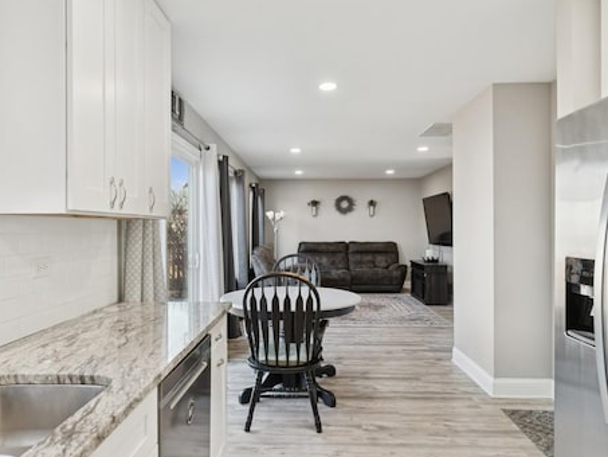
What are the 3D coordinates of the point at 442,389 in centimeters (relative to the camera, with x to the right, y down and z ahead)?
(111, 131, 379)

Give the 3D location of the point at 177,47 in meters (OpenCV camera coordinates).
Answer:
(-0.81, -1.16, 2.82)

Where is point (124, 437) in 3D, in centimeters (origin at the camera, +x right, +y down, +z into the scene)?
(-44, 51, 108)

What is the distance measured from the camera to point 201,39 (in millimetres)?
2704

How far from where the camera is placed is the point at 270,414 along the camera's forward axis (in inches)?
126

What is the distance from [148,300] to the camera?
2.64m

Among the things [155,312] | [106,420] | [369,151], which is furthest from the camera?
[369,151]

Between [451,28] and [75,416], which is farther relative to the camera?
[451,28]

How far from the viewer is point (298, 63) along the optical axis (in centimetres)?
313

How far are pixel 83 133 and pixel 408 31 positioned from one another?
2.00 meters

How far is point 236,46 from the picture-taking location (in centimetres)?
281

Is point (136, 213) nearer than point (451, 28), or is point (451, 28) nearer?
point (136, 213)

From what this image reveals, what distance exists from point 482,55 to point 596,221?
178cm

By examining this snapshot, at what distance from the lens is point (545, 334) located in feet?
12.1

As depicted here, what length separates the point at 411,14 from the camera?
8.12 ft

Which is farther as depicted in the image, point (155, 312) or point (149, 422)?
point (155, 312)

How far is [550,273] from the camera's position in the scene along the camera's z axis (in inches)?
147

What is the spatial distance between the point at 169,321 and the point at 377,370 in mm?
2708

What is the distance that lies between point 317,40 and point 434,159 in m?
5.28

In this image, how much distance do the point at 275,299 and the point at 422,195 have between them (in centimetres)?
809

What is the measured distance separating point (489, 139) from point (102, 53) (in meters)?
3.11

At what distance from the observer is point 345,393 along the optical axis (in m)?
3.64

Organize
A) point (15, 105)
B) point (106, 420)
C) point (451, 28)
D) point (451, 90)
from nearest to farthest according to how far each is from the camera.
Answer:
point (106, 420) < point (15, 105) < point (451, 28) < point (451, 90)
